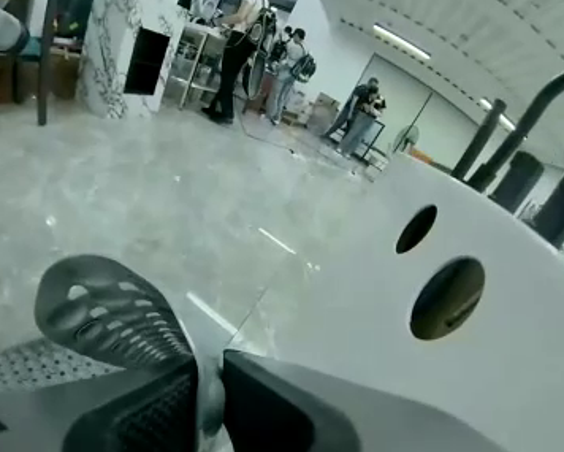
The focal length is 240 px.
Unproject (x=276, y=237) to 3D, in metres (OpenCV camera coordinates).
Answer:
(-0.023, 0.050, 1.072)

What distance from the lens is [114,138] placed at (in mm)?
1008

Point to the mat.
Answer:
[105,310]

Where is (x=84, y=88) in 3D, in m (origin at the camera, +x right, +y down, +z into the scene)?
(-1.265, -0.963, 1.108)

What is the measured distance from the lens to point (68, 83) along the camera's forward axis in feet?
3.460

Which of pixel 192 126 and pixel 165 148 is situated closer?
pixel 165 148

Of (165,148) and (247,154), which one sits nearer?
(165,148)

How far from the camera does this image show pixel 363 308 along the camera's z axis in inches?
16.36

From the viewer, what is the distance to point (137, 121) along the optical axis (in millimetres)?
1319

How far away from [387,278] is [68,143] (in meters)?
1.295

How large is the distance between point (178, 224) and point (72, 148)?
65.3 cm

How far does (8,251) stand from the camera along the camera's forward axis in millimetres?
345

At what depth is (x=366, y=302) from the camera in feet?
1.377

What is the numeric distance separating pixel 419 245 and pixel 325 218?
3.973ft

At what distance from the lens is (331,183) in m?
2.449

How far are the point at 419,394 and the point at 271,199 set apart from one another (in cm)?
124.1

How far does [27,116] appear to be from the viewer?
29.26 inches

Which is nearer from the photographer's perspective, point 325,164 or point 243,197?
point 243,197
